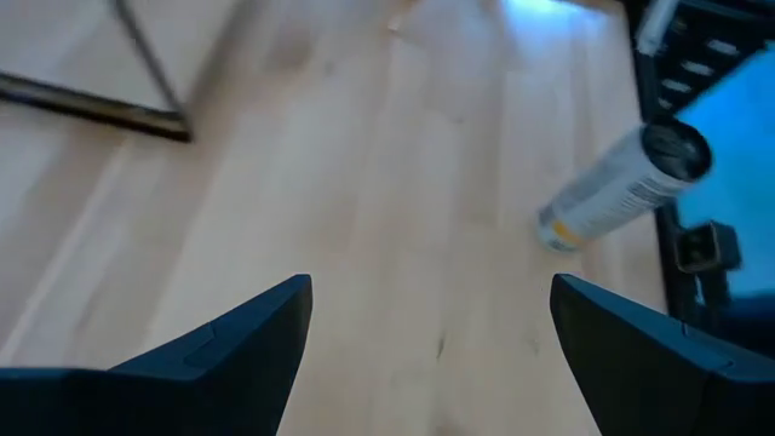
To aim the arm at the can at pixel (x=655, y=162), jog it 6.6 inches to the right and 0.1 inches up.
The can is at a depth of 10.3 inches.
